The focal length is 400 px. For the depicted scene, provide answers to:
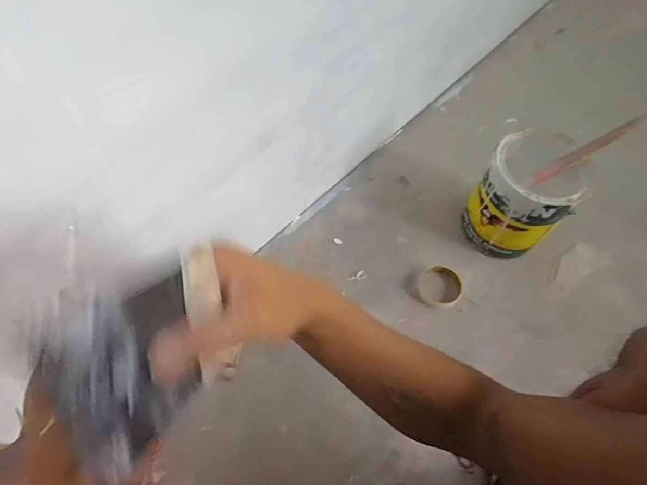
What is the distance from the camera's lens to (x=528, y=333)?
0.756 metres

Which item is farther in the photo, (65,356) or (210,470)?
(210,470)

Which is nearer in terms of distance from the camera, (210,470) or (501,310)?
(210,470)

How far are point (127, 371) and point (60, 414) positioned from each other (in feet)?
0.106

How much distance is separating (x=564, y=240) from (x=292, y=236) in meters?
0.549

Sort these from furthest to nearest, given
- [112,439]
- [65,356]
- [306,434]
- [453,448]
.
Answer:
[306,434] → [453,448] → [112,439] → [65,356]

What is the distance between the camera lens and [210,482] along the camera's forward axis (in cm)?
62.2

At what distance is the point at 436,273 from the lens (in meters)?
0.798

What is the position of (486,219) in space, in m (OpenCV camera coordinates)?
(0.310, -0.043, 0.764)

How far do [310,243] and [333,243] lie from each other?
0.048 metres

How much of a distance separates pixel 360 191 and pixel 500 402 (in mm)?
603

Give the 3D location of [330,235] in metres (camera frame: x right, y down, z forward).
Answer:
(0.015, -0.014, 0.845)

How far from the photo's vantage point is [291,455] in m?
0.646

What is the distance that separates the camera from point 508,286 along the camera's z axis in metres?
0.791

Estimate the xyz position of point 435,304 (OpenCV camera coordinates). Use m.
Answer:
(0.217, 0.119, 0.776)

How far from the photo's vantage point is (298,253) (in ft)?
2.635

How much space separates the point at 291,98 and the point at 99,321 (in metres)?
0.553

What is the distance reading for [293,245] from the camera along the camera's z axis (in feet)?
2.677

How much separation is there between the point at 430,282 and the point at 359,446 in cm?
32.9

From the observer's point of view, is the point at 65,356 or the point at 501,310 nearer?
the point at 65,356

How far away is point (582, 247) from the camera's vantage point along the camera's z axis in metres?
0.810

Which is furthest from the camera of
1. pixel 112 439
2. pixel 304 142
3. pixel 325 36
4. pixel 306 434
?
pixel 304 142

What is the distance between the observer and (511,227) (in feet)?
2.421
